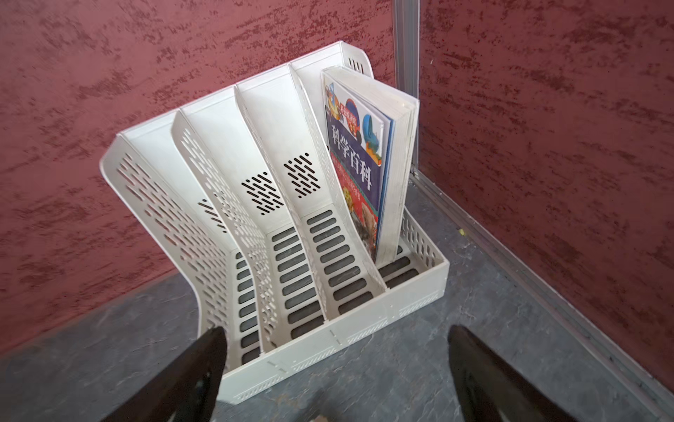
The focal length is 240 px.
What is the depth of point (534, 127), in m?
0.290
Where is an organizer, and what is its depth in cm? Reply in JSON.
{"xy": [223, 176], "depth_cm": 37.8}
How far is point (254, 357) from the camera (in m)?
0.347
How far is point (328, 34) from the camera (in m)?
0.380
